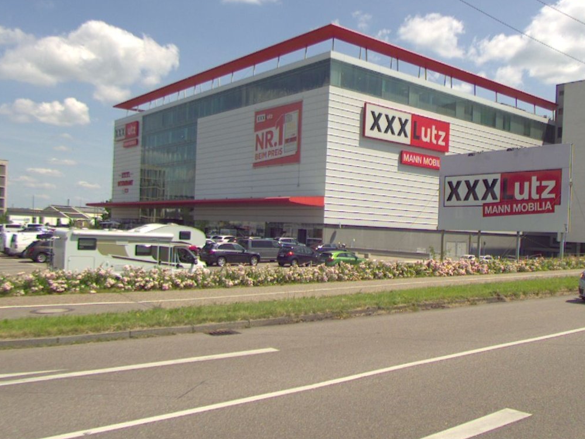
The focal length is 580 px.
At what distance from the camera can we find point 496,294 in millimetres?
14023

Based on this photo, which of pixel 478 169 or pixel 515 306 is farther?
pixel 478 169

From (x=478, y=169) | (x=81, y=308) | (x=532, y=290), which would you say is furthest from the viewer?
(x=478, y=169)

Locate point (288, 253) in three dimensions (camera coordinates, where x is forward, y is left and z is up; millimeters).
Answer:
(44456, 238, -2521)

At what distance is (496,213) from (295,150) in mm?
50348

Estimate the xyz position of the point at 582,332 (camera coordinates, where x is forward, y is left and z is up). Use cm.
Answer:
(894, -462, -172)

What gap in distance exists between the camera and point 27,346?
8.30 meters

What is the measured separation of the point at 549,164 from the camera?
28.2 meters

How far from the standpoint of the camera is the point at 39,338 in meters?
8.37

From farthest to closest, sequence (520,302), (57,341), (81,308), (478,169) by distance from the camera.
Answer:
(478,169) > (520,302) > (81,308) > (57,341)

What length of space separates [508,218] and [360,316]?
21575 mm

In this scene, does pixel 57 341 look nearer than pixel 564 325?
Yes

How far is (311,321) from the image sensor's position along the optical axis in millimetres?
10458

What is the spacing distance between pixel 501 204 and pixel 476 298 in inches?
724

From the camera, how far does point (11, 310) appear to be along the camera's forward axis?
10.8 meters

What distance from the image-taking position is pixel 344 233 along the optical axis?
75962 mm

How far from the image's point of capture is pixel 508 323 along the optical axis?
9.94m

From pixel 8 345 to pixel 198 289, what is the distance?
6.52 m

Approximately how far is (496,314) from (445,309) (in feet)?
3.83

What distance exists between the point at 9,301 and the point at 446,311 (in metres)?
8.94

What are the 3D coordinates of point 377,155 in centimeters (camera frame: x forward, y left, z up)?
(7919, -1167, 840)

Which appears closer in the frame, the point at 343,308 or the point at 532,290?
the point at 343,308

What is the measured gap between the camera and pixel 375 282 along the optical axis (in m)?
16.8
